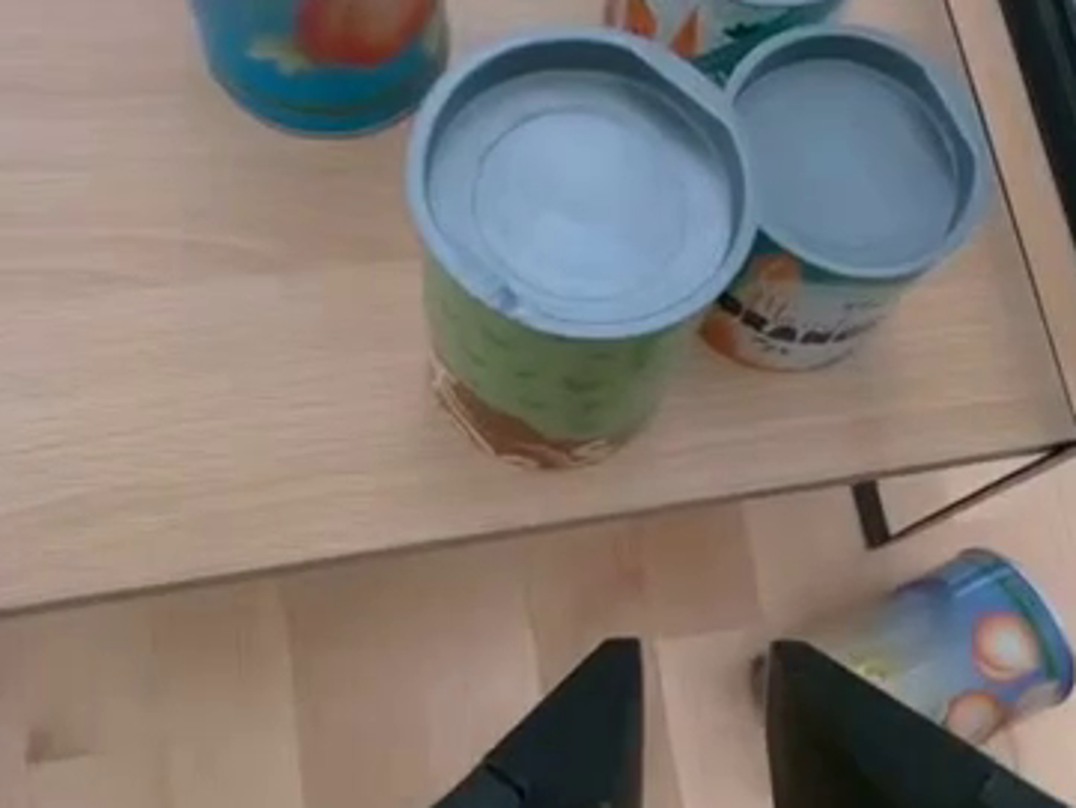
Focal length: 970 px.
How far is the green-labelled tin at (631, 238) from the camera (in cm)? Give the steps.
Real span: about 6.0 cm
Edges: (428, 268), (750, 221)
Span in the image = sqrt((750 - 428)^2 + (268 - 221)^2) = 325 px
Depth = focal length * real span / span in the image = 970 * 6.0 / 325 = 17.9 cm
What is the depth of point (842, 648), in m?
0.35
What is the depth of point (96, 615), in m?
0.36
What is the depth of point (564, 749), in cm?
7.4
